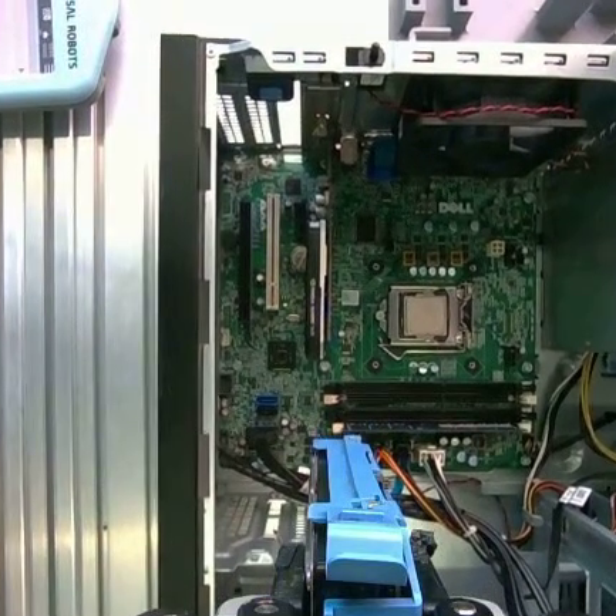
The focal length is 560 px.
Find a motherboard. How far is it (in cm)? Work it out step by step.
Pixel: (379, 319)
Opposite edges: (374, 443), (380, 180)
Span in pixels = sqrt((380 - 374)**2 + (443 - 180)**2) = 263 px
Actual span ~ 19.9 cm
Depth = focal length * actual span / span in pixels = 560 * 19.9 / 263 = 42.4 cm
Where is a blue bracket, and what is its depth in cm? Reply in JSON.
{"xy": [81, 43], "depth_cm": 39.7}
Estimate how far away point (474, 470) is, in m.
0.434
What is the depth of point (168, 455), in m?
0.273
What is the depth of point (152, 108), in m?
0.440
